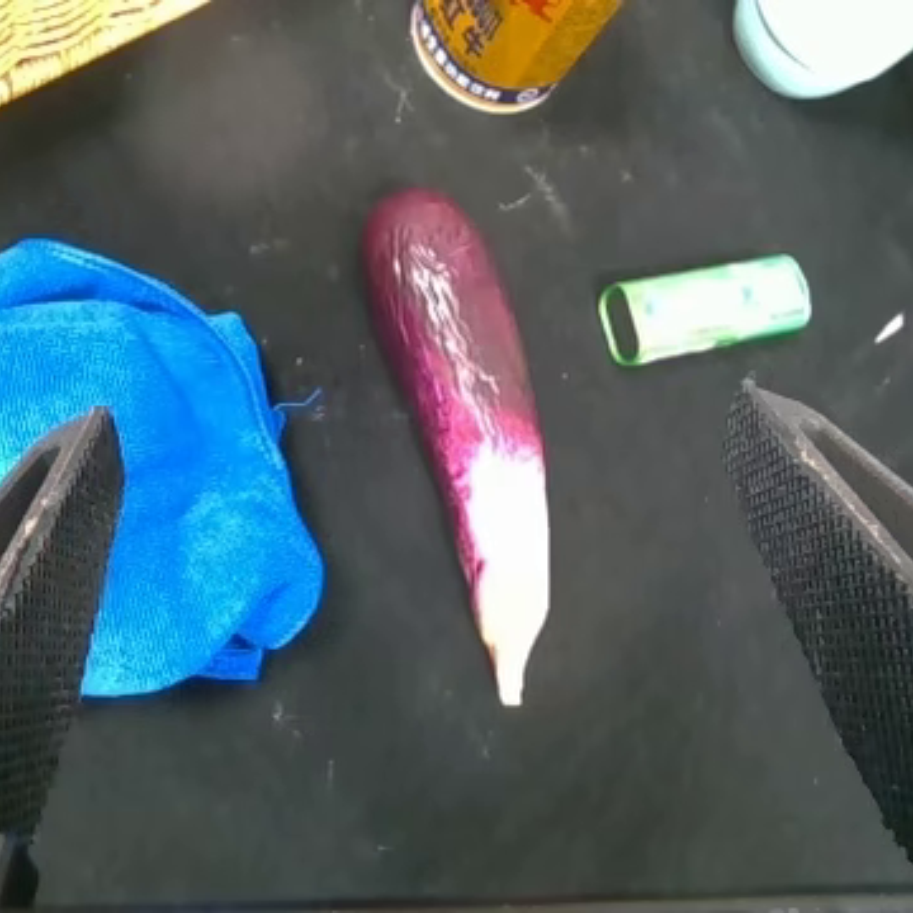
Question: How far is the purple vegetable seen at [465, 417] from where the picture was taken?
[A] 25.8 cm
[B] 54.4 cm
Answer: [A] 25.8 cm

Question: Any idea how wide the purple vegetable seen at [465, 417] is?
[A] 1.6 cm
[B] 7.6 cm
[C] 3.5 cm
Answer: [C] 3.5 cm

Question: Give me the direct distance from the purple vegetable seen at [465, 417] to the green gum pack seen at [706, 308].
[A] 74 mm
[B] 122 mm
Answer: [B] 122 mm

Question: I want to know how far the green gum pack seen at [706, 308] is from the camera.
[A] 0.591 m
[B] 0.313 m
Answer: [B] 0.313 m

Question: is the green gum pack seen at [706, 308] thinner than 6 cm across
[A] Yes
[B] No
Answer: [A] Yes

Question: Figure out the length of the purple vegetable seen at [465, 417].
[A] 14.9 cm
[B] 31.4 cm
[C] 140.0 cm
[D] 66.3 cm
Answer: [A] 14.9 cm

